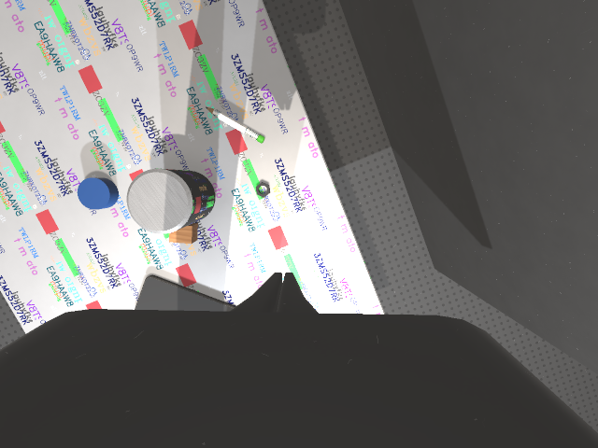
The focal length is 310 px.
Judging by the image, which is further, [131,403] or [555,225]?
[555,225]

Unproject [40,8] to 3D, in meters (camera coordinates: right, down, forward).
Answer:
(-0.346, -0.288, 0.410)

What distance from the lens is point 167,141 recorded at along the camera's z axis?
17.27 inches

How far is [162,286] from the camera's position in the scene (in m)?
0.46

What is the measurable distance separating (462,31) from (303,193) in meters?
0.40

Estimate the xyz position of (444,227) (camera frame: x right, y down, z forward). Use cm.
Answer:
(43.5, 1.0, 91.7)

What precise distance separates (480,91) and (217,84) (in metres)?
0.45

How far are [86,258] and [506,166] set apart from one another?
0.71 m

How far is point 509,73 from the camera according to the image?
1.513 ft

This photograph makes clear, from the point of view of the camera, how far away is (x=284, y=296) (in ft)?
0.38

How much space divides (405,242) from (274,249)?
2.626 ft

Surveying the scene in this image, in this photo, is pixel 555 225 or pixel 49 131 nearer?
pixel 49 131

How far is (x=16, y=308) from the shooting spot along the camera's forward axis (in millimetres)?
472

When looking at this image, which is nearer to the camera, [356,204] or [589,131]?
[589,131]

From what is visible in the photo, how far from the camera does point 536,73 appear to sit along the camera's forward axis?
417 mm

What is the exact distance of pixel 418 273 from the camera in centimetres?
115.8

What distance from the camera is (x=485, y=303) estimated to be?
1.18 meters
